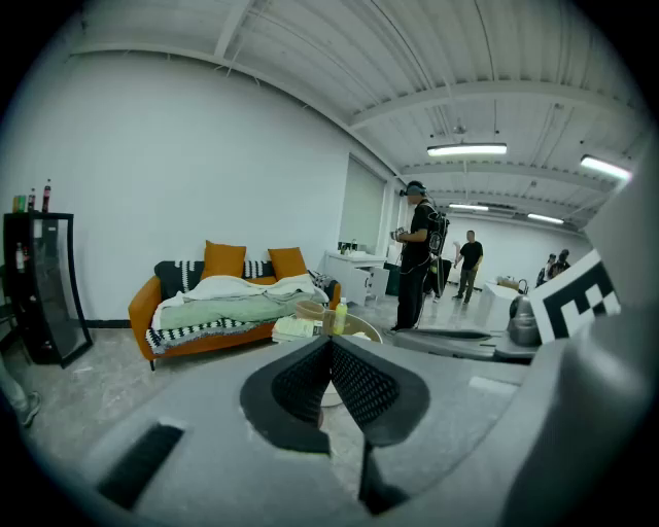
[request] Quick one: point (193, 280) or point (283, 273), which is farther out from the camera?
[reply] point (283, 273)
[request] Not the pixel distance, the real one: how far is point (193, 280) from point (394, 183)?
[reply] around 419 centimeters
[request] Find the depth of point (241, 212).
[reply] around 139 centimeters
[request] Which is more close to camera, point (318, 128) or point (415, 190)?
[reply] point (415, 190)
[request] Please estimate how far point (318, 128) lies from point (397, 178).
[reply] around 255 centimeters
